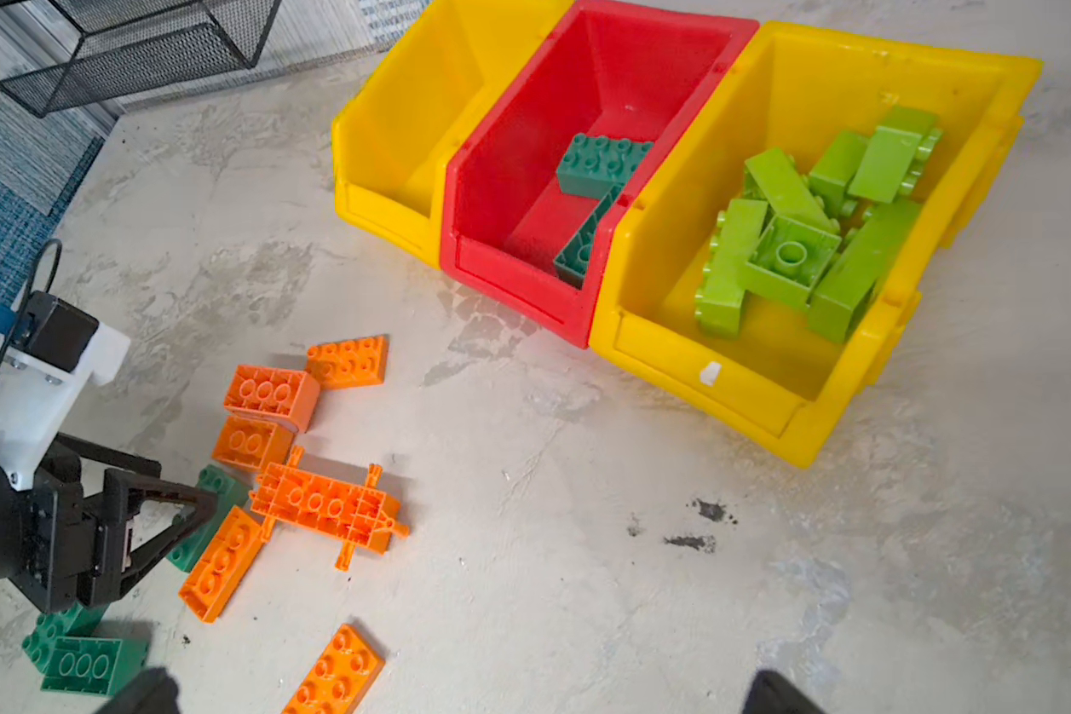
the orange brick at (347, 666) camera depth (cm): 32
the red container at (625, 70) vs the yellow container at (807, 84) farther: red container
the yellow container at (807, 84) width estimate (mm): 120
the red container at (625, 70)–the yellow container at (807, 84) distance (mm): 115
